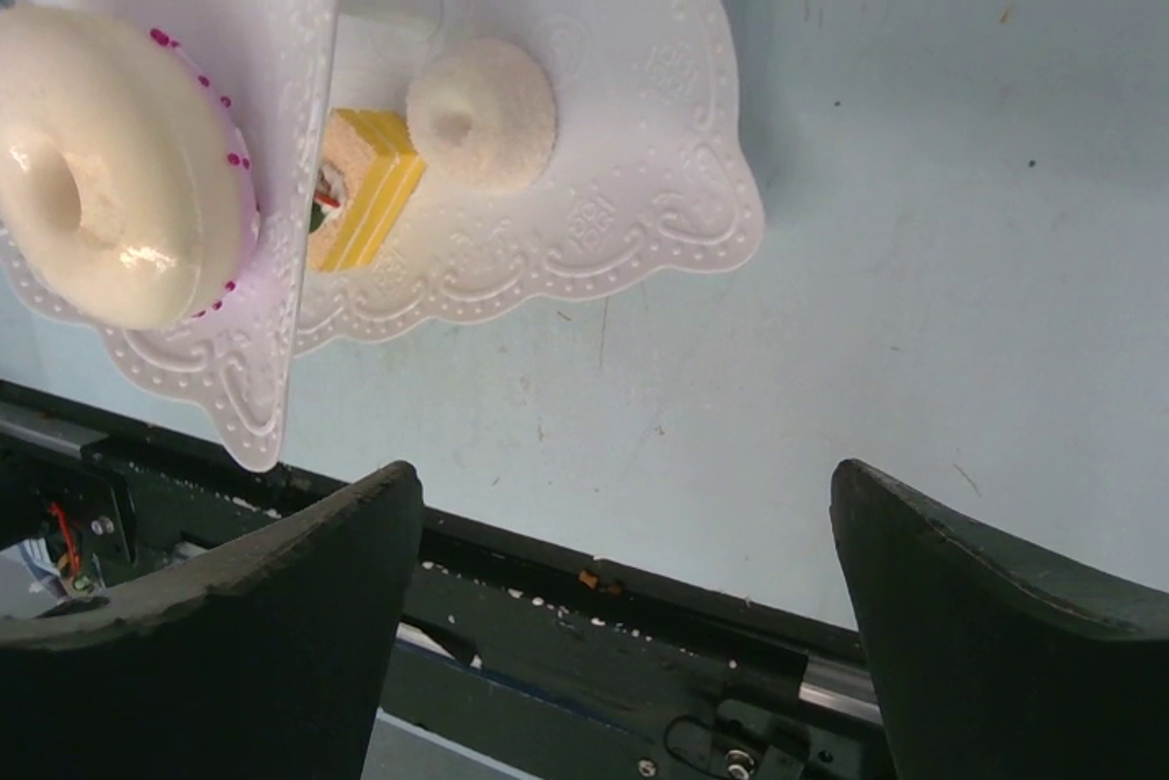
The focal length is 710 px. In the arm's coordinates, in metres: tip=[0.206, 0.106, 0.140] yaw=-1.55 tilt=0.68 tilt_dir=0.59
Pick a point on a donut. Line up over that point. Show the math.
Donut: pixel (111, 151)
Going straight down, the gripper lands at: (772, 328)
Gap right in the picture ~ -0.092 m
Gap up in the picture ~ 0.066 m
Picture right, in the arm's axes = (cos(yaw), sin(yaw)) = (cos(-1.55), sin(-1.55)) = (0.021, -1.000)
Picture up, in the arm's axes = (-sin(yaw), cos(yaw)) = (1.000, 0.021)
Move = gap right * picture right + gap up * picture up = -0.092 * (0.021, -1.000) + 0.066 * (1.000, 0.021) = (0.064, 0.093) m
Target = tip + move = (0.206, 0.106) + (0.064, 0.093) = (0.270, 0.199) m
Length of the move = sqrt(0.064**2 + 0.093**2) = 0.113 m
Lined up to begin with (within 0.02 m)? 0.113 >= 0.02, so no
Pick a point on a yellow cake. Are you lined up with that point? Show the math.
Yellow cake: pixel (371, 165)
Going straight down, the gripper lands at: (772, 328)
Gap right in the picture ~ -0.148 m
Gap up in the picture ~ 0.061 m
Picture right, in the arm's axes = (cos(yaw), sin(yaw)) = (cos(-1.55), sin(-1.55)) = (0.021, -1.000)
Picture up, in the arm's axes = (-sin(yaw), cos(yaw)) = (1.000, 0.021)
Move = gap right * picture right + gap up * picture up = -0.148 * (0.021, -1.000) + 0.061 * (1.000, 0.021) = (0.058, 0.149) m
Target = tip + move = (0.206, 0.106) + (0.058, 0.149) = (0.264, 0.255) m
Length of the move = sqrt(0.058**2 + 0.149**2) = 0.160 m
Lined up (within 0.02 m)? 0.160 >= 0.02, so no
